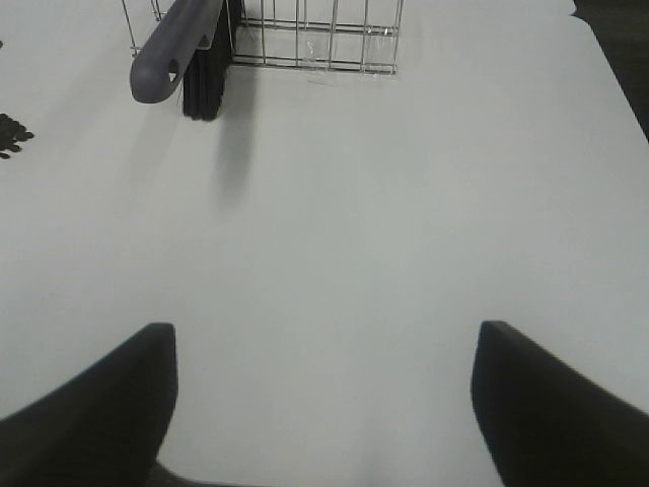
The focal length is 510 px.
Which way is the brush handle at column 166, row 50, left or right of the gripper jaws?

Left

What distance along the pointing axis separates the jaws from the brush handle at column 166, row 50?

0.278 meters

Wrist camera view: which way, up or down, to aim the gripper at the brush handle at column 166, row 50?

Up

